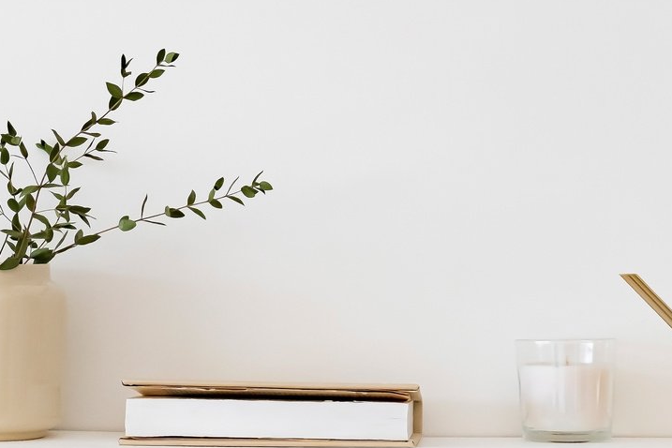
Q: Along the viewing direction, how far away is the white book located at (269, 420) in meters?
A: 1.27
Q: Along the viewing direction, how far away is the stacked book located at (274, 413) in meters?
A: 1.27
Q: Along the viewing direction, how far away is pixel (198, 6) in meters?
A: 1.45
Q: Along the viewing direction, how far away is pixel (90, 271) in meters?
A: 1.42
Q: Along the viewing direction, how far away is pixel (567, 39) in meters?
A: 1.44
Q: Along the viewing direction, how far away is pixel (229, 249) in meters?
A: 1.42
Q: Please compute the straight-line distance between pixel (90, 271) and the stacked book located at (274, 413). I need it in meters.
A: 0.23
